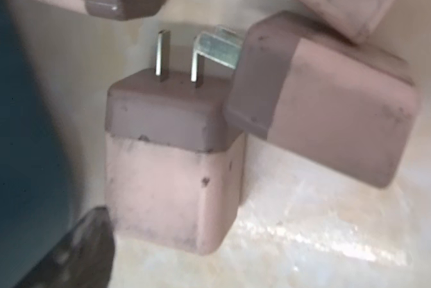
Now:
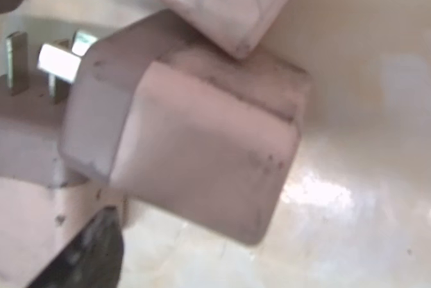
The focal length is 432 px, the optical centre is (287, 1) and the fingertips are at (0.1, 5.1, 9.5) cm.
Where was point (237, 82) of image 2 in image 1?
[363, 58]
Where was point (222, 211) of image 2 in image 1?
[358, 157]
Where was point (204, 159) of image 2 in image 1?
[346, 113]
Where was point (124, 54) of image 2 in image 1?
[278, 32]
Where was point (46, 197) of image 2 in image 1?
[194, 162]
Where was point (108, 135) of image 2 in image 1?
[268, 94]
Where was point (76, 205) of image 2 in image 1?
[217, 169]
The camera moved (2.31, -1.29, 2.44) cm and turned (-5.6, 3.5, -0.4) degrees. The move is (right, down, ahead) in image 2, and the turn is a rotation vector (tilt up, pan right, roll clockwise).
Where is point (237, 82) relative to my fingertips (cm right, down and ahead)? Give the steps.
Match in image 1: (363, 58)
Lens distortion: small
Corrected for the turn = (363, 58) rotated by (5.6, -3.5, 0.4) degrees = (335, 16)
Parallax in x = 335 - 237 = 98 px
Pixels from centre = 335 - 287 = 48 px
Depth = (focal length * move right - pixels from centre * move ahead) / parallax = (432 * 2.31 - 48 * 2.44) / 98 = (997.92 - 117.12) / 98 = 880.8 / 98 = 9.0 cm
Right of the camera = (x - centre x) * depth / focal length = (237 - 287) * 9.0 / 432 = -1.0 cm
Down from the camera = (y - centre y) * depth / focal length = (82 - 1) * 9.0 / 432 = 1.7 cm
From the fingertips = (right, down, depth) - fingertips = (-1.0, 1.7, 9.0) - (0.1, 5.1, 9.5) = (-1.1, -3.4, -0.5) cm
Between the fingers? no
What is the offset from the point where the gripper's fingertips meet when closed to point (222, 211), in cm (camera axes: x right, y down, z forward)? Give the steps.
Match in image 1: (358, 157)
Lens distortion: small
Corrected for the turn = (358, 157) rotated by (5.6, -3.5, 0.4) degrees = (329, 110)
Parallax in x = 329 - 222 = 107 px
Pixels from centre = 329 - 287 = 42 px
Depth = (focal length * move right - pixels from centre * move ahead) / parallax = (432 * 2.31 - 42 * 2.44) / 107 = (997.92 - 102.48) / 107 = 895.44 / 107 = 8.4 cm
Right of the camera: about -1.3 cm
Down from the camera: about 3.8 cm
From the fingertips = (right, down, depth) - fingertips = (-1.3, 3.8, 8.4) - (0.1, 5.1, 9.5) = (-1.4, -1.3, -1.1) cm
Between the fingers? maybe
